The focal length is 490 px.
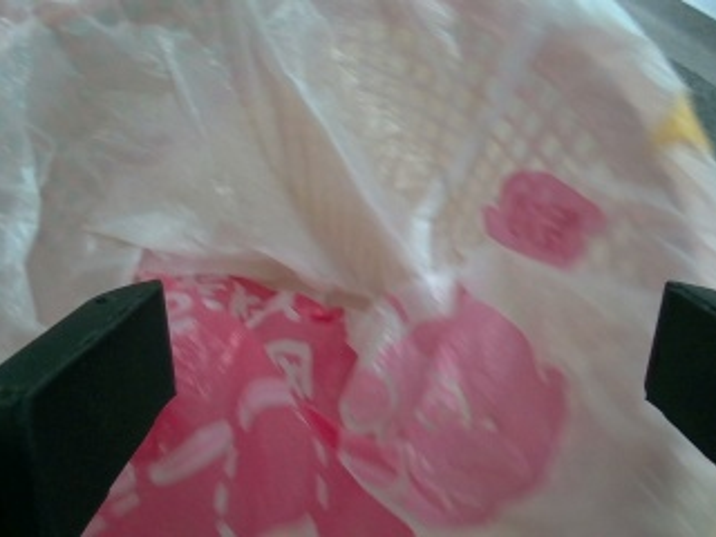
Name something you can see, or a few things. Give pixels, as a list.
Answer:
- bag (338, 168)

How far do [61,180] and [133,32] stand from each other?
69mm

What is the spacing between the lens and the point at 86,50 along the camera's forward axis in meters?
0.196

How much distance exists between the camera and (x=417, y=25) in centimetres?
20.0

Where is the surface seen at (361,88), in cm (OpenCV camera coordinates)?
(0.2, -8.2, 22.0)

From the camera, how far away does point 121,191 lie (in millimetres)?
224

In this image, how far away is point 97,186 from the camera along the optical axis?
0.219m

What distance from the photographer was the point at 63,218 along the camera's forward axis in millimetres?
212

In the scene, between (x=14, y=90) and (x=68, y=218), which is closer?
(x=14, y=90)

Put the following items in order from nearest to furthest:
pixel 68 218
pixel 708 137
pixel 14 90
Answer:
pixel 14 90, pixel 68 218, pixel 708 137

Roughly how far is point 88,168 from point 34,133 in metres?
0.024

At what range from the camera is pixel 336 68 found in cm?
21.7

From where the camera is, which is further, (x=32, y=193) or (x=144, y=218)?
(x=144, y=218)

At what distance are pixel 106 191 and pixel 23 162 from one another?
3.3cm

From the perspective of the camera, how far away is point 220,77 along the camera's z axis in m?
0.218

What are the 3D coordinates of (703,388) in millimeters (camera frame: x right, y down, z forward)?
(57, 20, 79)

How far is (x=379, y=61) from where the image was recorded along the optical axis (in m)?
0.214

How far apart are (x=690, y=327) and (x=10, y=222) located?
0.751 ft
